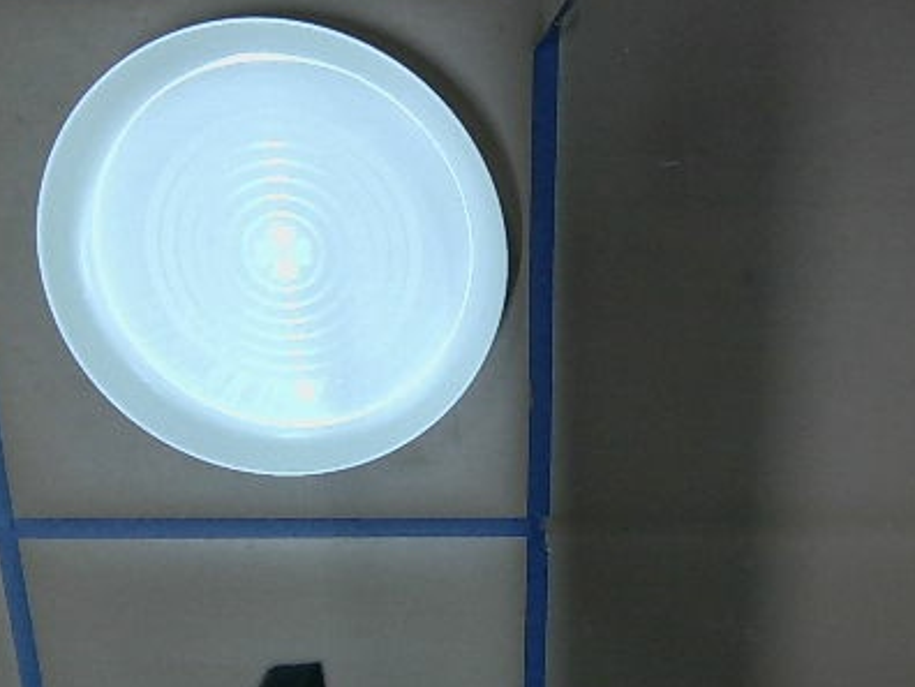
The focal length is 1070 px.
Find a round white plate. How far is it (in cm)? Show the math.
Position in the image: (271, 232)
Edge pixels: (38, 246), (504, 246)
Size in the image = 504 - 38 = 466 px
Real size ≈ 18.3 cm
Depth = focal length × real size / size in the image = 1070 × 18.3 / 466 = 42.0 cm
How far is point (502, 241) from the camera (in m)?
0.424
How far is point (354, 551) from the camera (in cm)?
47.7
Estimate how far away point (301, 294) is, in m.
0.435
